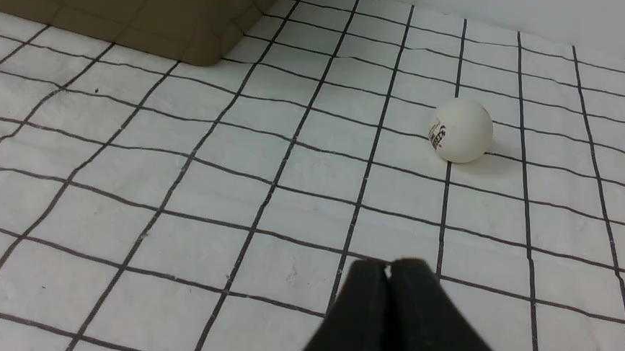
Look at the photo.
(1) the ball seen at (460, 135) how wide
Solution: about 4.0 cm
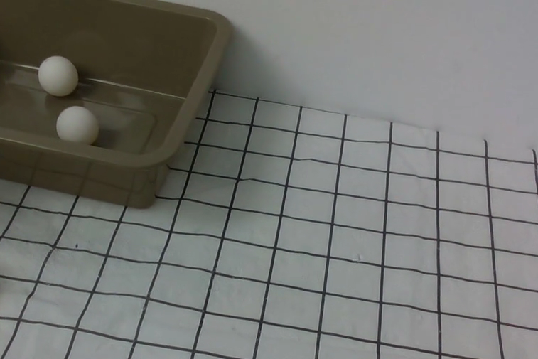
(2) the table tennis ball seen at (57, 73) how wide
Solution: about 4.1 cm
